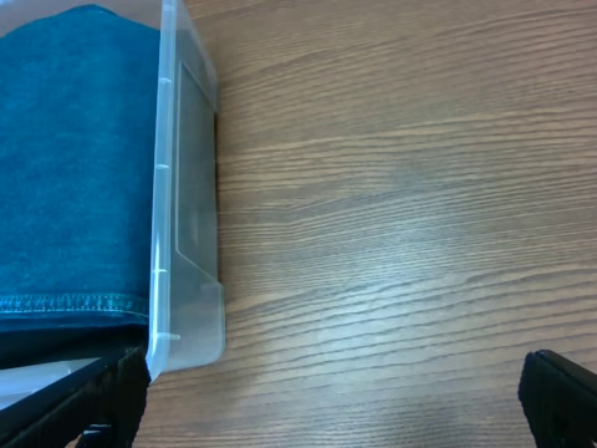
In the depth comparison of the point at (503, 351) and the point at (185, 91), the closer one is the point at (503, 351).
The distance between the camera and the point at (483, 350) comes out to 33.0 centimeters.
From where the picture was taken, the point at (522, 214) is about 35.8 centimeters away.
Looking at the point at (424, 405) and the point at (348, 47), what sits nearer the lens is the point at (424, 405).
